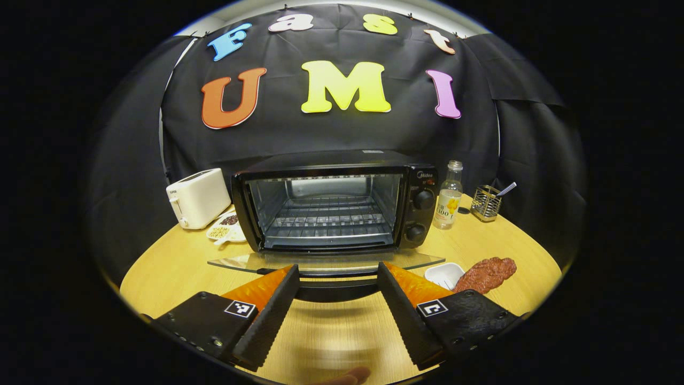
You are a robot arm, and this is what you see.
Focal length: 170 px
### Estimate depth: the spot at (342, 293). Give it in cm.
About 12.9 cm from the camera.

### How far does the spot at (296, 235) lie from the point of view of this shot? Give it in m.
0.308 m from the camera.

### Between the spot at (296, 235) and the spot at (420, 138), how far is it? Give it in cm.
Approximately 56.6 cm.

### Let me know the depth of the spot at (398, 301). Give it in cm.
8.3 cm, roughly.

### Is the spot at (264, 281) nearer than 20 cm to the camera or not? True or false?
true

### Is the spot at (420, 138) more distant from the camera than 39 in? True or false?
false

